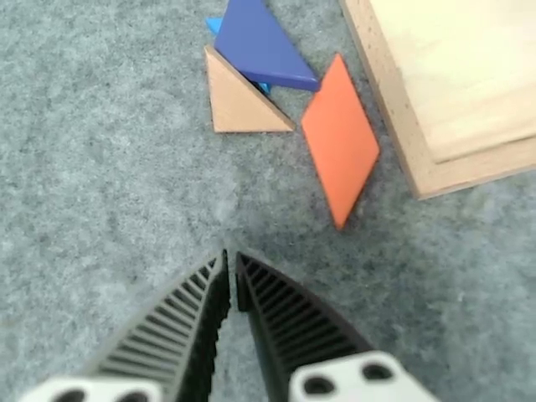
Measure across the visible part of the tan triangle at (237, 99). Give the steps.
Actual size ≈ 2.2 cm
Edges: (213, 126), (252, 85)
Size in the image = √((252 - 213)² + (126 - 85)²) = 57 px
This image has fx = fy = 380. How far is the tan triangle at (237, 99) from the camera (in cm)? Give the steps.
Distance from the camera = focal length × actual size / size in the image = 380 × 2.2 / 57 = 14.7 cm
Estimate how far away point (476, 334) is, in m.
0.126
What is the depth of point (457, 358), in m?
0.126
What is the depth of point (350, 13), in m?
0.152
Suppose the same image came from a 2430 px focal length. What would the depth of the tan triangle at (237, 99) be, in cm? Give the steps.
Distance from the camera = focal length × actual size / size in the image = 2430 × 2.2 / 57 = 93.8 cm
